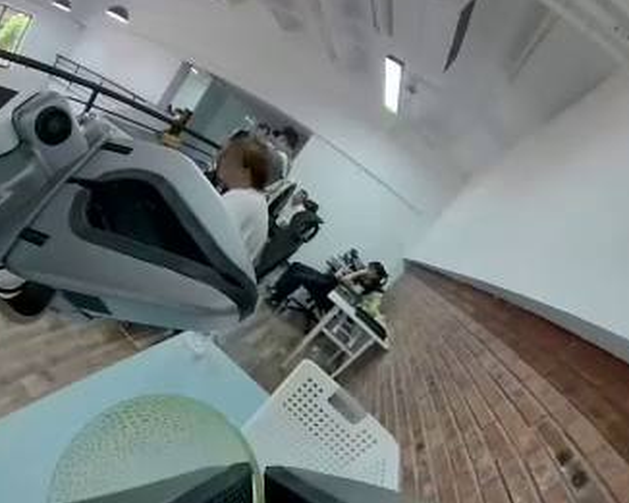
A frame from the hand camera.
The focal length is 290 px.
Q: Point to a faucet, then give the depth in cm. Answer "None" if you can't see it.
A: None
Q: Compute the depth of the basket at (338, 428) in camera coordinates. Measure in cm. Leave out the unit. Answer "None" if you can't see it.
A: 50.9
